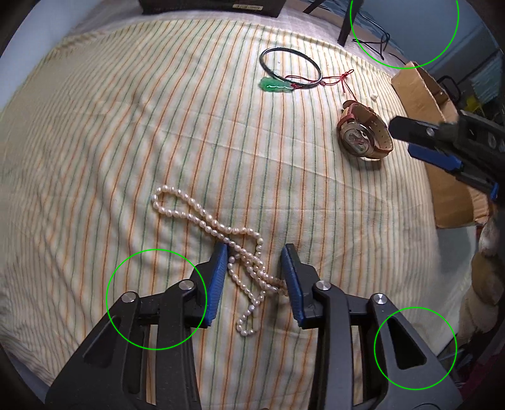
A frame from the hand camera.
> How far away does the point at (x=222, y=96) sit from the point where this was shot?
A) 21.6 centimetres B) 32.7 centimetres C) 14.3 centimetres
C
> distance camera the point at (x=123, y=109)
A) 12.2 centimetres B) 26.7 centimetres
A
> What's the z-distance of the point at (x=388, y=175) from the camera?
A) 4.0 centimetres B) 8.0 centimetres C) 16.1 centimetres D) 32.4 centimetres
C
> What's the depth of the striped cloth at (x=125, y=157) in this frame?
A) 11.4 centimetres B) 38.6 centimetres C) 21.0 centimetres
A
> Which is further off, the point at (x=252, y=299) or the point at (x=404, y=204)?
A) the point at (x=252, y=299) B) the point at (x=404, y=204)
B
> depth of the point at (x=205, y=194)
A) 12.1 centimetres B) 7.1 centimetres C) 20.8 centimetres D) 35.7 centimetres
A
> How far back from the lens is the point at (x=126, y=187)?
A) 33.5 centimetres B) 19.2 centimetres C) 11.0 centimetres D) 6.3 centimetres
C
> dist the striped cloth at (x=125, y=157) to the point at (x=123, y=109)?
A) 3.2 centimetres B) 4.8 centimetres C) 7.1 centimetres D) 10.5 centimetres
B
